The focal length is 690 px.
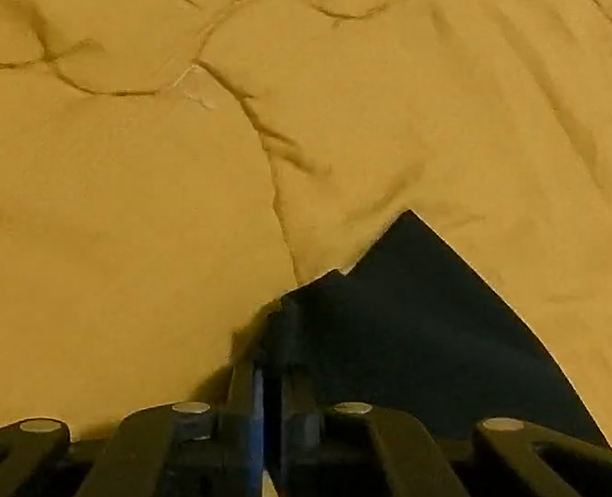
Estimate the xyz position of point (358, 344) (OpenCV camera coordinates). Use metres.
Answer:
(0.014, 0.026, 0.183)

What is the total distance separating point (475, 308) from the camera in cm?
21.9

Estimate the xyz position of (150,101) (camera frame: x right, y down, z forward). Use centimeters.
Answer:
(-4.5, -4.3, 19.5)

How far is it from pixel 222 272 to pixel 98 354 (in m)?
0.045

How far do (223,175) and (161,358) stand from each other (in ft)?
0.200

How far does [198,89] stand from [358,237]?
6.8 centimetres

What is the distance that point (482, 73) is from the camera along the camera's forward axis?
31.7 cm

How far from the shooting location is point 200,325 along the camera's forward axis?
174mm

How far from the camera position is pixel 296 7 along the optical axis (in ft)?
0.819

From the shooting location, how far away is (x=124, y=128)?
0.186 m

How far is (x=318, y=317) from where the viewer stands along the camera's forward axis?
183mm

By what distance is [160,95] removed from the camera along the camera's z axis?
0.650 feet

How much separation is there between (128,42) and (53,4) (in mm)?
26

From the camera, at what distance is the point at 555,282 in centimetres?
28.9

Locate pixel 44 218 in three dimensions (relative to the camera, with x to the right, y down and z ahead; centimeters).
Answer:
(-6.3, -0.7, 15.9)

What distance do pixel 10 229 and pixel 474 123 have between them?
20.7 cm

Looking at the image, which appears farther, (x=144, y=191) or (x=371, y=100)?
(x=371, y=100)

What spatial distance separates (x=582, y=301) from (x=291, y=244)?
0.163m

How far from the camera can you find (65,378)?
0.474 feet
